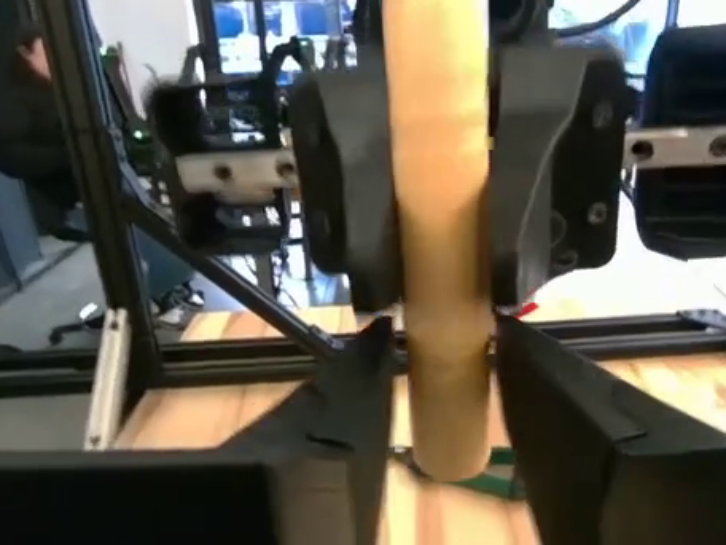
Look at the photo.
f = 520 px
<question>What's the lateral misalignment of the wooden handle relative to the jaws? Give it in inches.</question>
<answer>left by 0.2 inches</answer>
